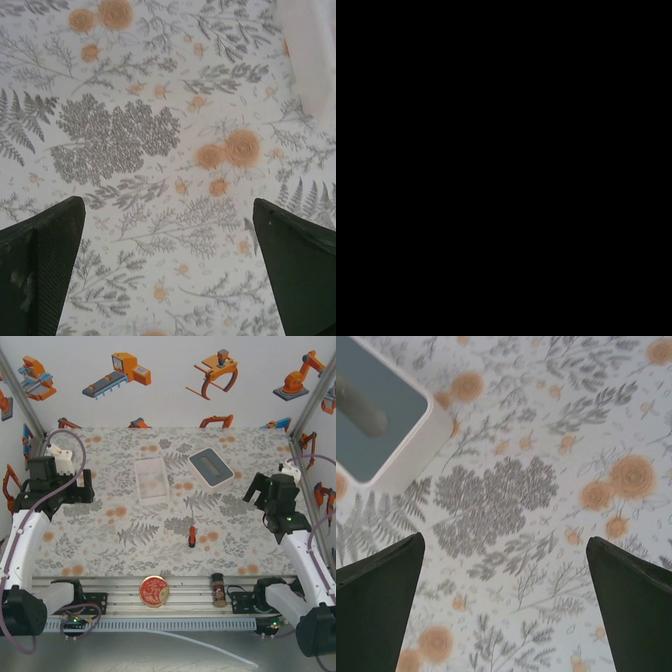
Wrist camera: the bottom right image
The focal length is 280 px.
1. The white box at (364, 414): nearer than 4.6 inches to the end effector's fingertips?
No
